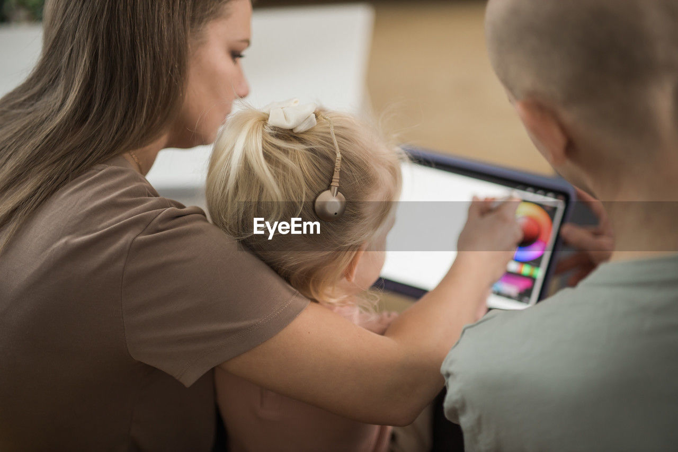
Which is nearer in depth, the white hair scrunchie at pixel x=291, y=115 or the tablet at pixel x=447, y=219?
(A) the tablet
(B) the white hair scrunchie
B
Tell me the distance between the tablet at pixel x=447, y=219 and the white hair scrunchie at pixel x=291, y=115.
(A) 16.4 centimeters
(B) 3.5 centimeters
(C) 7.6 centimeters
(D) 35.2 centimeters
D
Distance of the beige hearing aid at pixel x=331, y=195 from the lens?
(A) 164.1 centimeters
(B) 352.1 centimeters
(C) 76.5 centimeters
C
